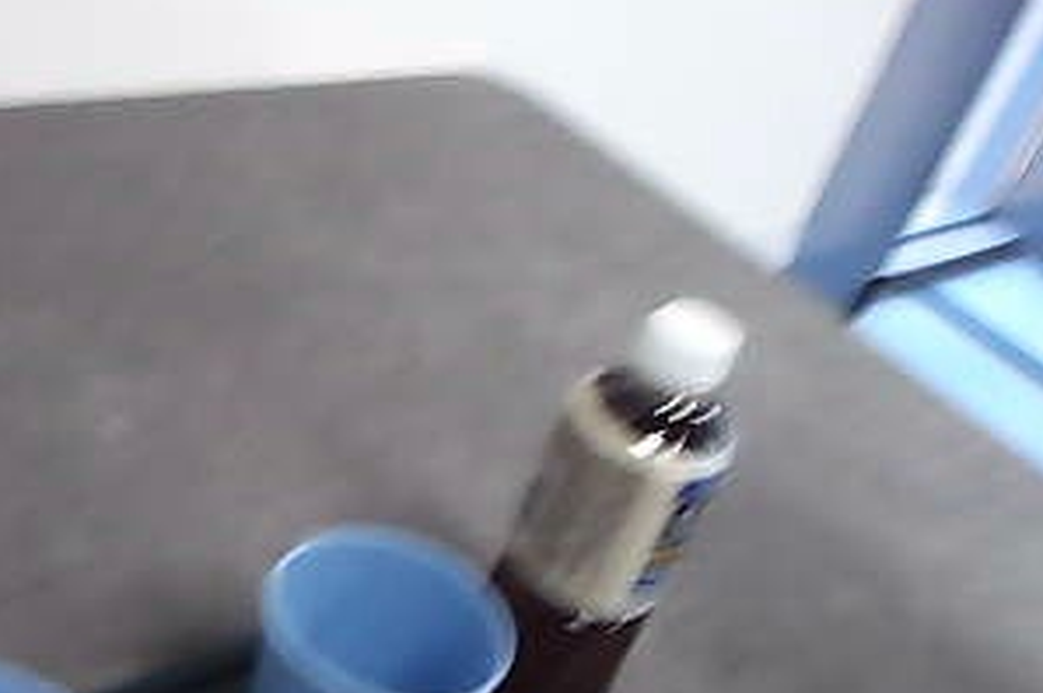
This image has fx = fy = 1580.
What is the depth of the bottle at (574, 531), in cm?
57.9
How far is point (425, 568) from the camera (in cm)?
55.8
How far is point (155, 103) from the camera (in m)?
1.007
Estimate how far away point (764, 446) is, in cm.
92.5
